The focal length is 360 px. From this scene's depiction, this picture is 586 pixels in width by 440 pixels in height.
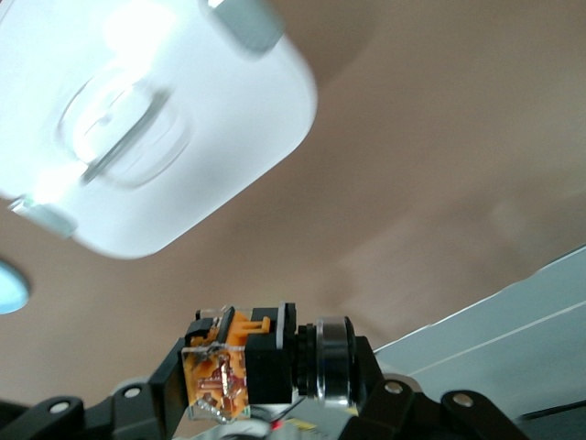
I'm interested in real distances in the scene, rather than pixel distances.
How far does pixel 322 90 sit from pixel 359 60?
0.058 metres

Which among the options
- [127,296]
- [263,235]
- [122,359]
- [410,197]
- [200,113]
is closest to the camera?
[200,113]

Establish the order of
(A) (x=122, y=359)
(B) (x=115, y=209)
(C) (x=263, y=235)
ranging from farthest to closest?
1. (A) (x=122, y=359)
2. (C) (x=263, y=235)
3. (B) (x=115, y=209)

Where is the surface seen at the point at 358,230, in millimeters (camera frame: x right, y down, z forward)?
(113, 16, 631)

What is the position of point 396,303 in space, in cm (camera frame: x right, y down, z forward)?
(22.4, 18.1, 77.9)

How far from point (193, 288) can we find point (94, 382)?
0.588m

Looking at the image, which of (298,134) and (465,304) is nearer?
(298,134)

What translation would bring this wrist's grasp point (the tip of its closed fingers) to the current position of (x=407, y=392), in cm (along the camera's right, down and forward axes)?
(4.6, -0.7, -5.5)

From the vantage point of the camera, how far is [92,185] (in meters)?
0.375

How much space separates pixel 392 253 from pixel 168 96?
1.628ft

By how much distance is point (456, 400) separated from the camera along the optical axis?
0.103 metres

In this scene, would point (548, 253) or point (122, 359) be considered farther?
point (122, 359)

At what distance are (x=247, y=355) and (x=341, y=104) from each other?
415 mm

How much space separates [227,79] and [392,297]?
1.982ft

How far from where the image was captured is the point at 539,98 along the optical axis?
47.4 cm

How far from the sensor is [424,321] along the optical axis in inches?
32.56

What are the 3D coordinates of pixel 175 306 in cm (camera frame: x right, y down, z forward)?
(-26.4, 18.8, 78.1)

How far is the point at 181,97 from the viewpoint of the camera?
1.030ft

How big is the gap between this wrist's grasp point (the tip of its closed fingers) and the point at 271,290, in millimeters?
587

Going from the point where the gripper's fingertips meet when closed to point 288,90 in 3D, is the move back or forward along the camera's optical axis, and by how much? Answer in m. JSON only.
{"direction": "forward", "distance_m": 0.147}

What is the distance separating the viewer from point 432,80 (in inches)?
17.99

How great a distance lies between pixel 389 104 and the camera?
480 millimetres

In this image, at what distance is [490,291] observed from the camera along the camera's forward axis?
2.470ft

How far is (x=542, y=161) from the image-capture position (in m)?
0.539

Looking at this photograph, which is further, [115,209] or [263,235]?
[263,235]

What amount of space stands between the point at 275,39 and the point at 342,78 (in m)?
0.195

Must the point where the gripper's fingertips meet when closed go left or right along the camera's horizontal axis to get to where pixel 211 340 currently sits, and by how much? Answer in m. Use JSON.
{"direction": "left", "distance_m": 0.021}
